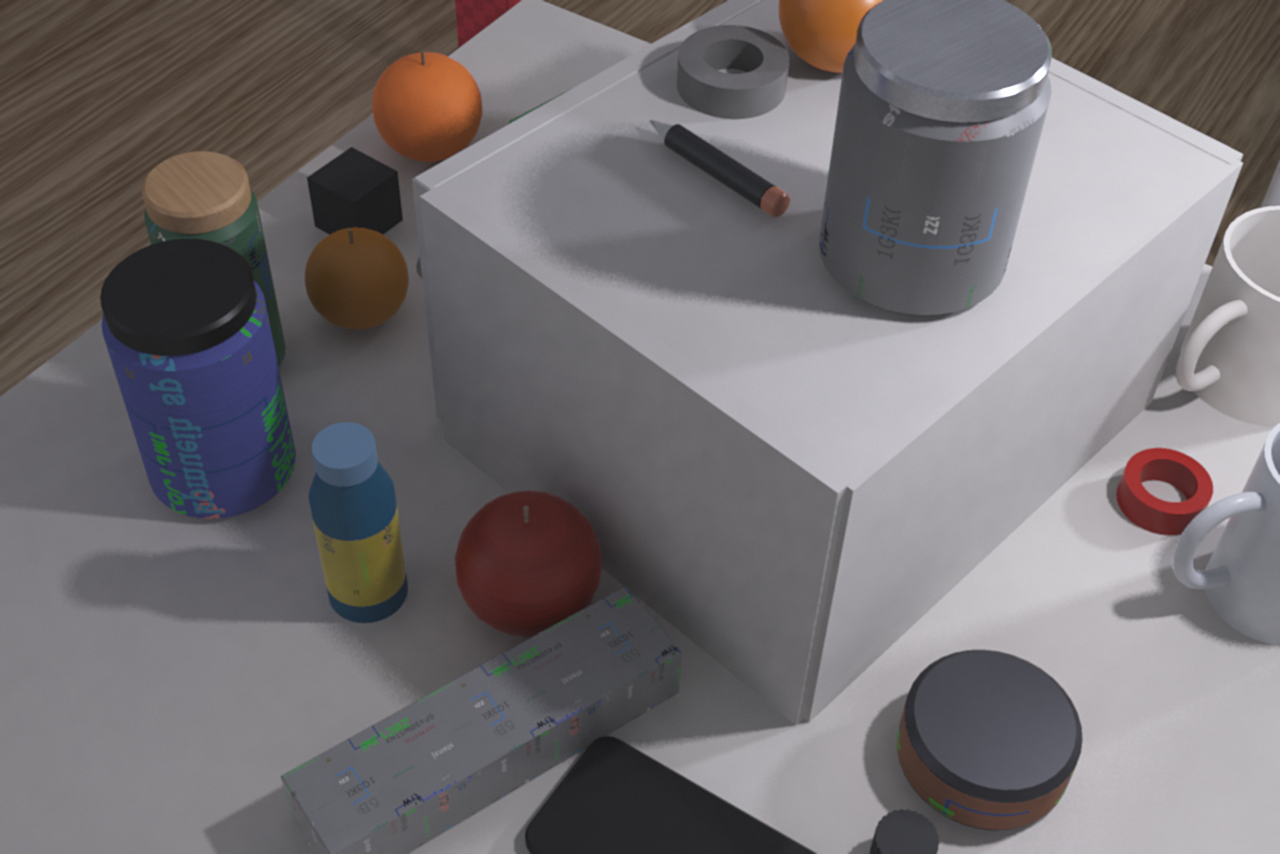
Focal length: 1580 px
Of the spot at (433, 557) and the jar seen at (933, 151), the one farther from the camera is the spot at (433, 557).
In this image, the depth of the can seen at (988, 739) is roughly 75.0 cm.
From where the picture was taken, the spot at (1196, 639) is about 83.4 cm away.
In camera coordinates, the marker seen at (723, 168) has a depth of 78.7 cm.
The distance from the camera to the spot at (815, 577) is 70.7 cm.
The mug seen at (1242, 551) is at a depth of 81.2 cm.
